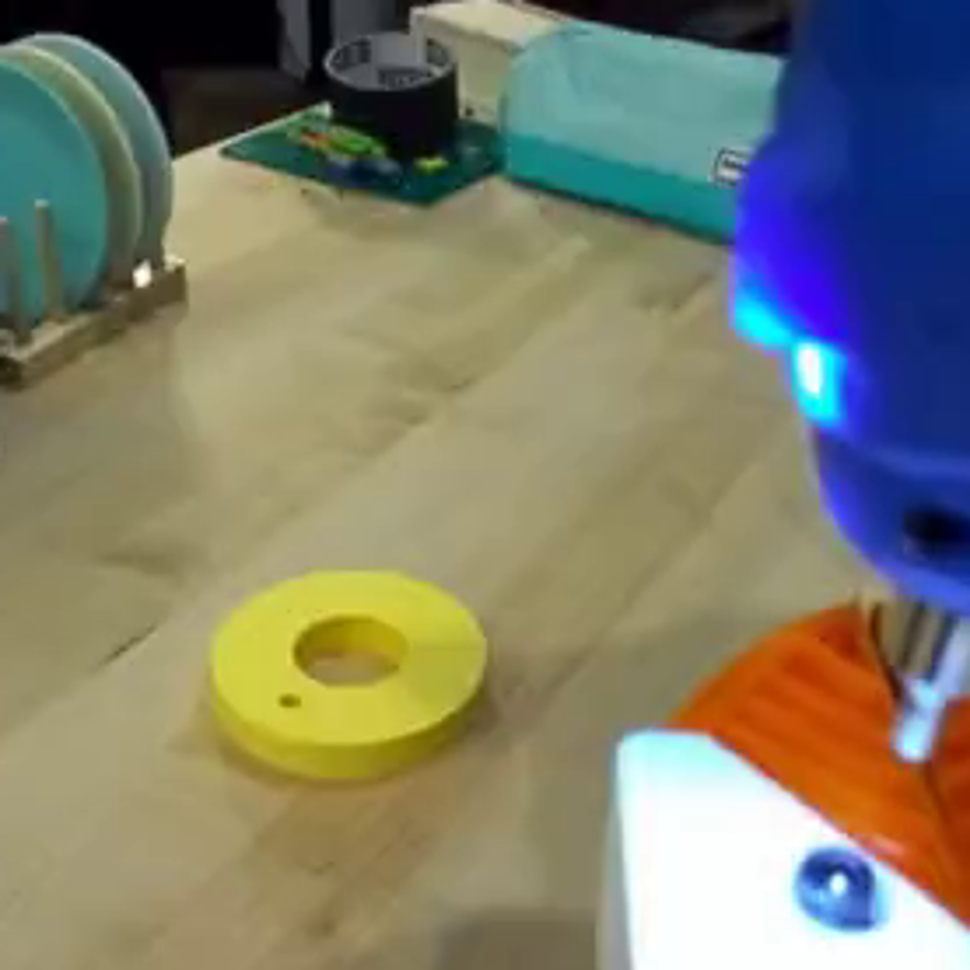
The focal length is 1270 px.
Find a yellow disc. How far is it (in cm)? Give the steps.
Pixel: (369, 632)
Edge pixels: (211, 675), (481, 675)
Span in pixels = 481 − 211 = 270 px
True span ≈ 8.5 cm
Depth = focal length × true span ÷ span in pixels = 1270 × 8.5 ÷ 270 = 40.0 cm
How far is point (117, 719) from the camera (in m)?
0.405
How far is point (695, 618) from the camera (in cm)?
46.8
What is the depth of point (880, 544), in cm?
9.6
